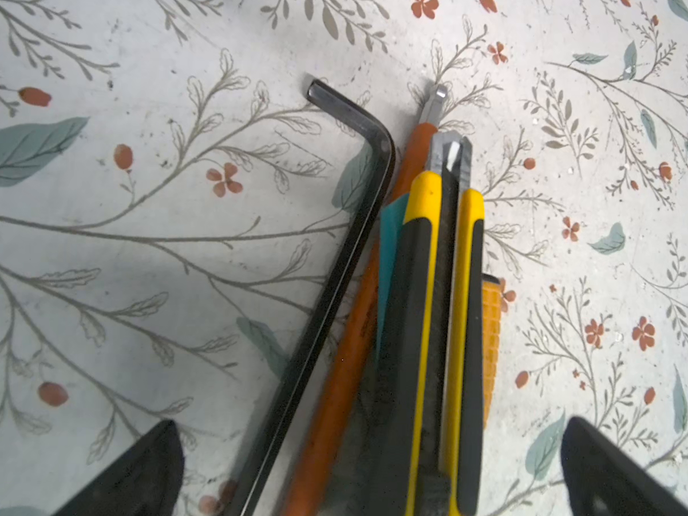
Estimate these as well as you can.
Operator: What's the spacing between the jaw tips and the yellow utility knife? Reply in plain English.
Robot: The fingertips are 0.029 m from the yellow utility knife.
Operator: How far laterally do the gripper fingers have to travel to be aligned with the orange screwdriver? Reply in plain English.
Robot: Estimate: 0.008 m left.
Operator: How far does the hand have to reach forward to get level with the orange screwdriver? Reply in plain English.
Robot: 0.042 m from the fingertips.
